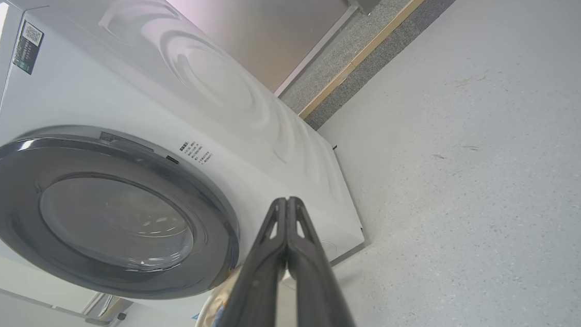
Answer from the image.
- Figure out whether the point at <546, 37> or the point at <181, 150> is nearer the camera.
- The point at <181, 150>
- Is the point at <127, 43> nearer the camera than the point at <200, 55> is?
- Yes
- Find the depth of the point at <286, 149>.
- 60.8 cm
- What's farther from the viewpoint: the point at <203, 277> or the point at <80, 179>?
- The point at <203, 277>
